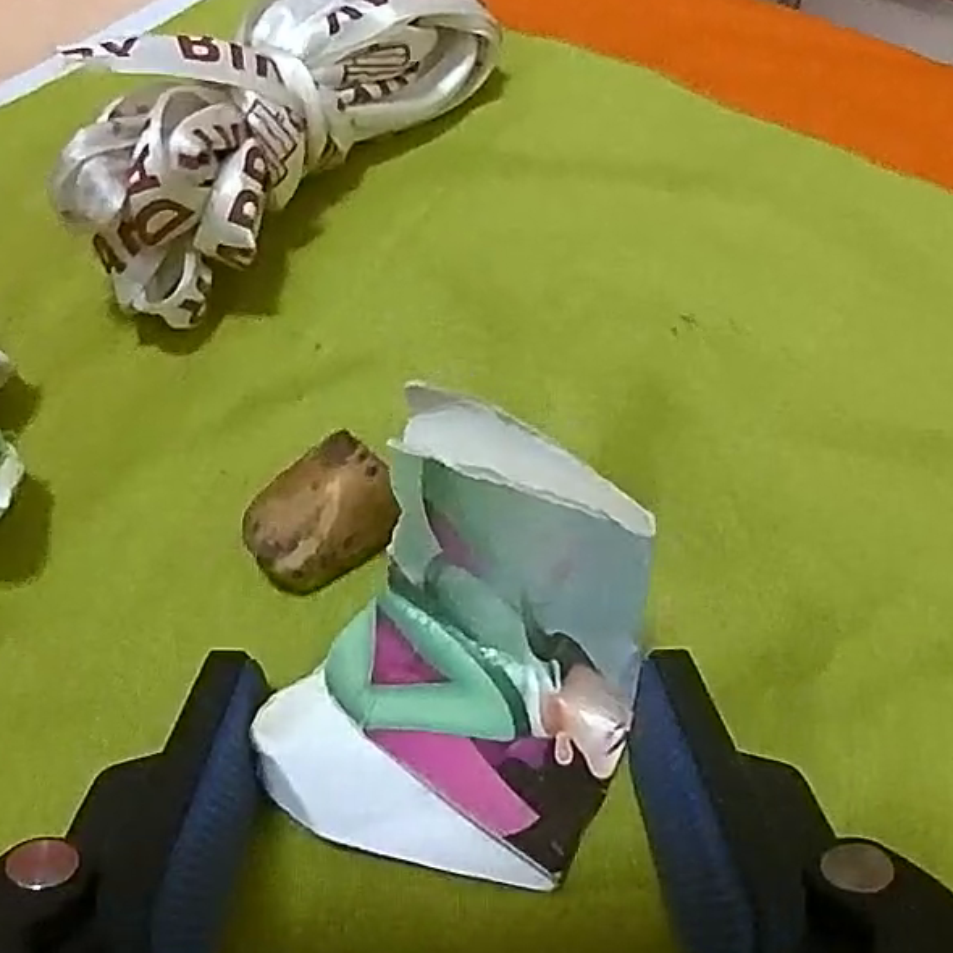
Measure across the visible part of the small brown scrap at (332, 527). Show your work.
Real size ≈ 1.6 cm
Opposite edges: (288, 469), (360, 564)
Size in pixels = √((360 - 288)² + (564 - 469)²) = 119 px
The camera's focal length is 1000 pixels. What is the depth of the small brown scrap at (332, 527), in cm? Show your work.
Depth = focal length · real size / size in pixels = 1000 · 1.6 / 119 = 13.4 cm
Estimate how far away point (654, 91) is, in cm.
19.1
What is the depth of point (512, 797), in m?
0.11
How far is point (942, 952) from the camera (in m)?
0.06
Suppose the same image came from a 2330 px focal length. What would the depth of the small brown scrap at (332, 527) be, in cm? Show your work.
Depth = focal length · real size / size in pixels = 2330 · 1.6 / 119 = 31.3 cm
